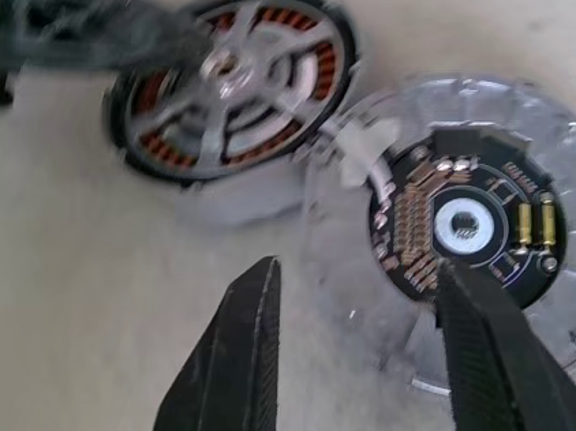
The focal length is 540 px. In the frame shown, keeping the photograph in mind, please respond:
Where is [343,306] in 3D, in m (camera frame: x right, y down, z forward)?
(0.015, 0.024, 0.144)

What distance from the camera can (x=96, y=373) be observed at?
18.3cm

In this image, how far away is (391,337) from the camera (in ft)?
0.46

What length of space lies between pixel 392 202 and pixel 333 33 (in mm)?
69

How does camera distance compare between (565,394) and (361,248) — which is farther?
(361,248)

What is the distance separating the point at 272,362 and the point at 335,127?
9.2 cm

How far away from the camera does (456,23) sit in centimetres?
20.7

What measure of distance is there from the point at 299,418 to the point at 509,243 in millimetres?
77

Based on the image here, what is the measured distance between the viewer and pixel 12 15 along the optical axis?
137mm

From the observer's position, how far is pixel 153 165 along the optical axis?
0.18m

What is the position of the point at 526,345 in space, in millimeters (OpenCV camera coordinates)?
(33, 18, 73)

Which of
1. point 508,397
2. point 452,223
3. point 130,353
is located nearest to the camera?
point 508,397

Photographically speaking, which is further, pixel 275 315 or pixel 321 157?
pixel 321 157

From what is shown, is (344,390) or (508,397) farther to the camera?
(344,390)

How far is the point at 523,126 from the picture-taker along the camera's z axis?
0.502 ft

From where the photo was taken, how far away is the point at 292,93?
0.18 m

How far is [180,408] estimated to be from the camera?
6.9 cm

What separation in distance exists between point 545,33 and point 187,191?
0.469 ft

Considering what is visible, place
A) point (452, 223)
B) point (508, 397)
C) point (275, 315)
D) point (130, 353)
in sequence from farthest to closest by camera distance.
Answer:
point (130, 353) > point (452, 223) > point (275, 315) > point (508, 397)

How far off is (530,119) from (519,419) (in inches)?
4.42

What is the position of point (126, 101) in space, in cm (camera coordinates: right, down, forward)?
(-5.9, -4.2, 19.7)

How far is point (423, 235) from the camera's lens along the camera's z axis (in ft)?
0.48

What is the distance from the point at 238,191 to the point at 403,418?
83mm
